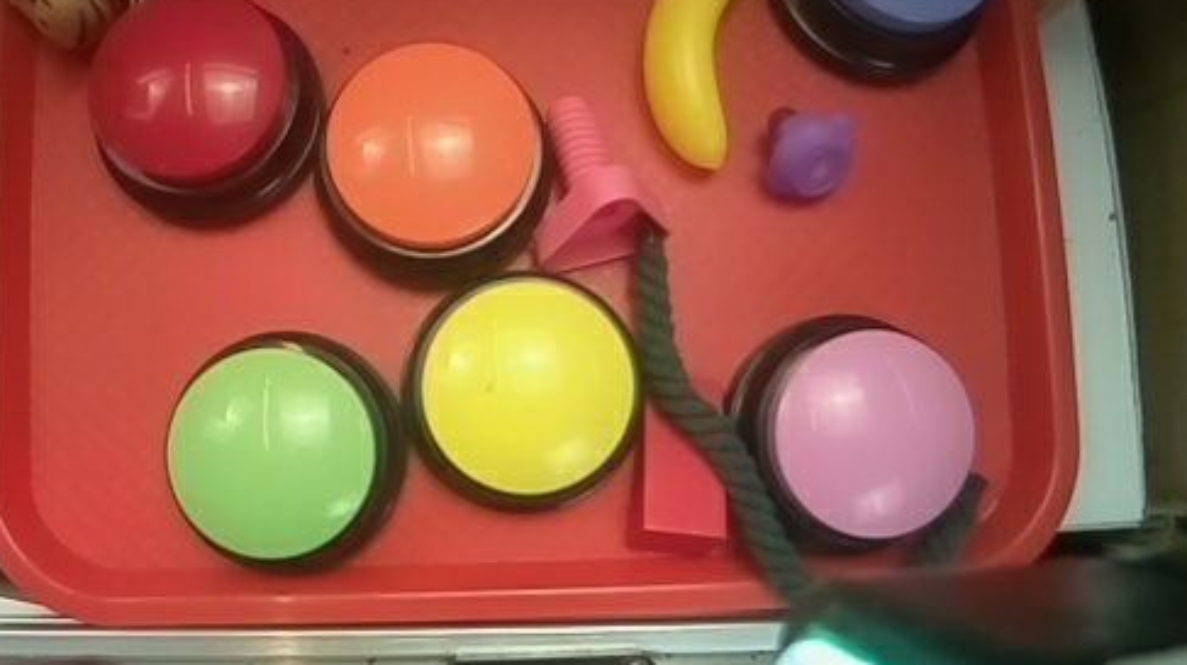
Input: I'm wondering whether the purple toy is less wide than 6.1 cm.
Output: Yes
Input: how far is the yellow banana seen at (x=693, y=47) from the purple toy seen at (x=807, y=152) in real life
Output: I'd say 5.6 cm.
